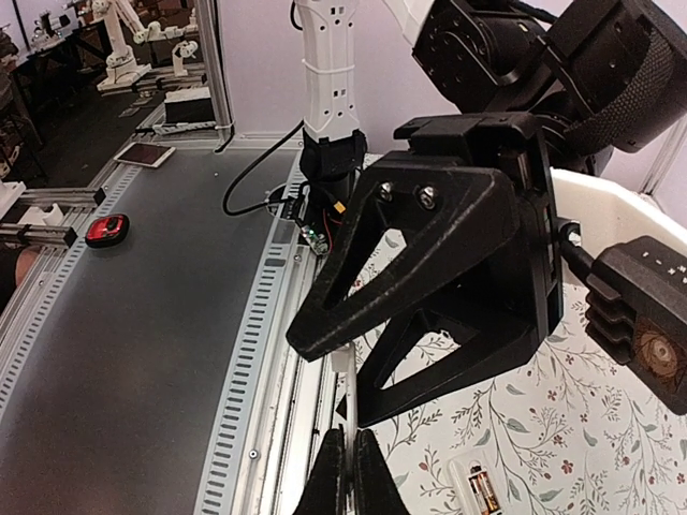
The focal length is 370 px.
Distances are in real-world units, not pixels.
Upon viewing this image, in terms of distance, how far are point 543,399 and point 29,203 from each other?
3.327 ft

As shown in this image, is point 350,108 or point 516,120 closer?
point 516,120

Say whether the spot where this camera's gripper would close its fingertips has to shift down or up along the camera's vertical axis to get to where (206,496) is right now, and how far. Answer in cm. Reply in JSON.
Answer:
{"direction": "down", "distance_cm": 19.9}

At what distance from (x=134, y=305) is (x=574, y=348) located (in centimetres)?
61.6

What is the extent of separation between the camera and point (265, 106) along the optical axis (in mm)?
696

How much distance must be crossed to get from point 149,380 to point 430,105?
661 mm

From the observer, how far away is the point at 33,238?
0.529 metres

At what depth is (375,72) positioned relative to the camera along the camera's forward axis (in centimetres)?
62.2

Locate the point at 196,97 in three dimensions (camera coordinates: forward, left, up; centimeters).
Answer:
(79.6, 36.6, 39.0)

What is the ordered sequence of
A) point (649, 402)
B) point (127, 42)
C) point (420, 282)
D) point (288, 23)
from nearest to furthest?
point (420, 282)
point (649, 402)
point (288, 23)
point (127, 42)

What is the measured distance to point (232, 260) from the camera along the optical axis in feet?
1.697

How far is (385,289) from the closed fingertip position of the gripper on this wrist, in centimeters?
4.5

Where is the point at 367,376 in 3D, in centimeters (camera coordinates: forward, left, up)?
(14.1, -0.9, -4.8)

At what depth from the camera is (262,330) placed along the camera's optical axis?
0.443 metres

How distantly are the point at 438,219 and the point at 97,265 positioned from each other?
596 mm

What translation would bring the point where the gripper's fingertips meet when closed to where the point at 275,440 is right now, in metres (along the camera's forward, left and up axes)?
(0.260, 0.076, -0.145)

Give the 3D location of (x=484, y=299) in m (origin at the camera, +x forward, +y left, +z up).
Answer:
(0.146, -0.059, -0.019)

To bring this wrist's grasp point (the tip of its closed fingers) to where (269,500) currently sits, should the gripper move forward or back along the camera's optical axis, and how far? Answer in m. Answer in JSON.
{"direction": "back", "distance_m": 0.034}

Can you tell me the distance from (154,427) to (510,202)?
427 mm

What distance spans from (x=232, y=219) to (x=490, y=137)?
516mm

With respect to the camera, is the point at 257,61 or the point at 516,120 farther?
the point at 257,61

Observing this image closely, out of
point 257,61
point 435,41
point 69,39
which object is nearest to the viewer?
point 435,41

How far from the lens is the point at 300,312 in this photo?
11.6cm

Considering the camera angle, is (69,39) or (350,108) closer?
(350,108)

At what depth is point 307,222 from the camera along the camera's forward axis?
0.548 meters

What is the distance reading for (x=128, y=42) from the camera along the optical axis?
36.24 inches

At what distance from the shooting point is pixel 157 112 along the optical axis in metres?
0.866
